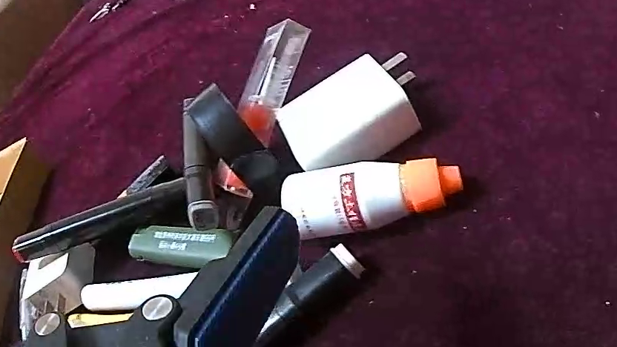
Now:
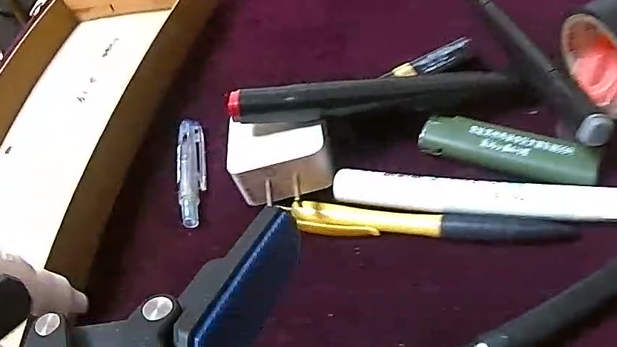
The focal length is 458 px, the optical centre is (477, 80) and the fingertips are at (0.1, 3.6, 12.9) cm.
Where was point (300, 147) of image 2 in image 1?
[54, 273]
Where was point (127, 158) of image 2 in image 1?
[2, 309]
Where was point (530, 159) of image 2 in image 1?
[186, 251]
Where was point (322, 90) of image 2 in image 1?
[64, 223]
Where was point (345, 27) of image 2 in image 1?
[120, 166]
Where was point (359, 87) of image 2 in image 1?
[85, 219]
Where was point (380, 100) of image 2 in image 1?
[99, 225]
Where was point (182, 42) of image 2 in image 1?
[23, 211]
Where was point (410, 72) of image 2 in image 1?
[124, 194]
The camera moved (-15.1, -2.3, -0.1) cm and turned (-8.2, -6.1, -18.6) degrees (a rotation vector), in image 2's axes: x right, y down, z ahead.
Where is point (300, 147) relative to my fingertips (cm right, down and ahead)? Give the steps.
Same point in image 1: (54, 273)
Lens distortion: too large to triangulate
Depth ≈ 18.2 cm
Right of the camera ≈ -7.5 cm
Down from the camera ≈ 2.8 cm
From the fingertips = (right, down, depth) - fingertips = (-7.5, 2.8, 18.2) - (0.1, 3.6, 12.9) = (-7.6, -0.8, 5.3) cm
Is that point where the fingertips would close? no
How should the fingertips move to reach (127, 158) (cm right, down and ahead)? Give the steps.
Same point in image 1: (2, 309)
Lens distortion: too large to triangulate
Depth ≈ 20.1 cm
Right of the camera ≈ -19.9 cm
Down from the camera ≈ 4.4 cm
From the fingertips = (right, down, depth) - fingertips = (-19.9, 4.4, 20.1) - (0.1, 3.6, 12.9) = (-20.0, 0.8, 7.2) cm
Is that point where the fingertips would close? no
